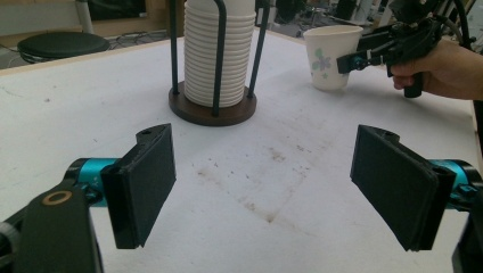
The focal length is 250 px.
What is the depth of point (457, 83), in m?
0.345
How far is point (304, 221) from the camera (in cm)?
18.7
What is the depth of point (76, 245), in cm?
4.6
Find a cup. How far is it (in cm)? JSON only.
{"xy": [330, 41], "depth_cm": 34.4}
